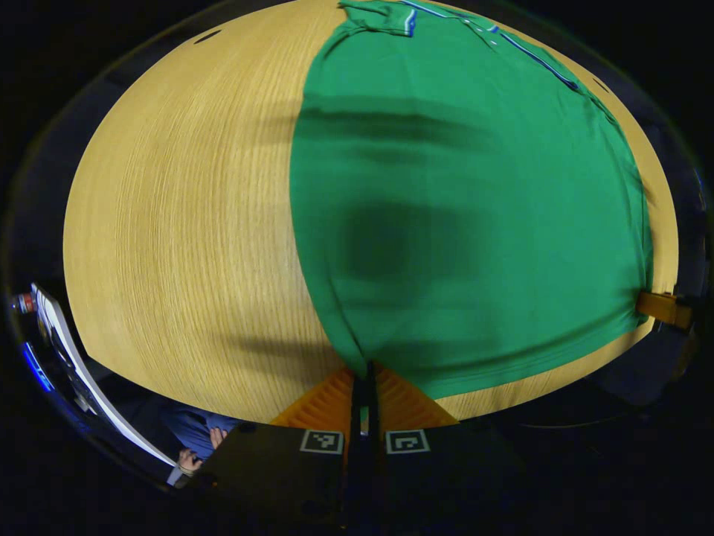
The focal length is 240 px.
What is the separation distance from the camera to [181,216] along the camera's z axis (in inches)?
5.92

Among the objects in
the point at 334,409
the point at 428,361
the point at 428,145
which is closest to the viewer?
the point at 334,409

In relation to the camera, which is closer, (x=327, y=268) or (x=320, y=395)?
(x=320, y=395)

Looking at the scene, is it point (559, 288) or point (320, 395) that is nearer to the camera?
point (320, 395)

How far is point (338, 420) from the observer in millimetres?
82

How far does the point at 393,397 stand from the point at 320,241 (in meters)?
0.11

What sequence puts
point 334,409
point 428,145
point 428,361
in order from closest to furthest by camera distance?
point 334,409
point 428,145
point 428,361

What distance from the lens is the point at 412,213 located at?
14.4cm

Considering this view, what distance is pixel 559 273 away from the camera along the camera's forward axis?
154 mm

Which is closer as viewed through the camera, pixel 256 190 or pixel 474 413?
pixel 256 190

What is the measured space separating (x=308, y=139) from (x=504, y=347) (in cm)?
23.6

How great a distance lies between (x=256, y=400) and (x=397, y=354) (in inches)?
5.55

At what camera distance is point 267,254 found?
0.15 m

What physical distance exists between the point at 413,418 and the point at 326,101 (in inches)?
8.67

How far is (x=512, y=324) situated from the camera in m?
0.16

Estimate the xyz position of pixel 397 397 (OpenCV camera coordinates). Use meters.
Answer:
(0.019, 0.072, 0.101)

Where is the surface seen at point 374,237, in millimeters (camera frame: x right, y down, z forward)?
(11, -21, 146)

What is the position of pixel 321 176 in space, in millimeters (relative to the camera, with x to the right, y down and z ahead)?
(-23, -67, 141)

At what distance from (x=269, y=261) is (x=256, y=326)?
5.7cm

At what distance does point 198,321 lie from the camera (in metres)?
0.16

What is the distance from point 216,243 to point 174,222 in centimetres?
5.2

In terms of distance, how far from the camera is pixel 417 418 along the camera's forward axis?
0.08 m

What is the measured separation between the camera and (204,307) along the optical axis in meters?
0.16
